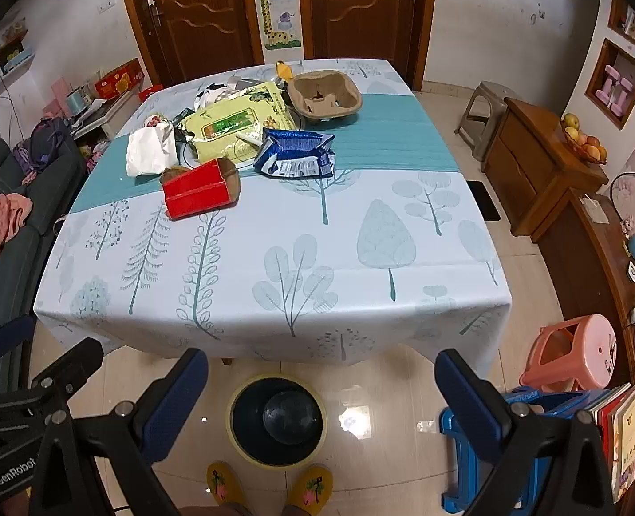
The camera's distance to the spot at (152, 409) comes out to 0.063 metres.
Judging by eye, the spot at (291, 436) is 0.706 metres from the camera.
The camera sees the spot at (107, 226) at a depth of 0.311 metres.
The 3D distance between the spot at (398, 424) and the spot at (152, 409) comes to 0.857 metres.
From the viewpoint of this photo, the spot at (414, 443) is 0.670 metres away.
In this image, the depth of the spot at (442, 426) is roughly 0.668 metres.
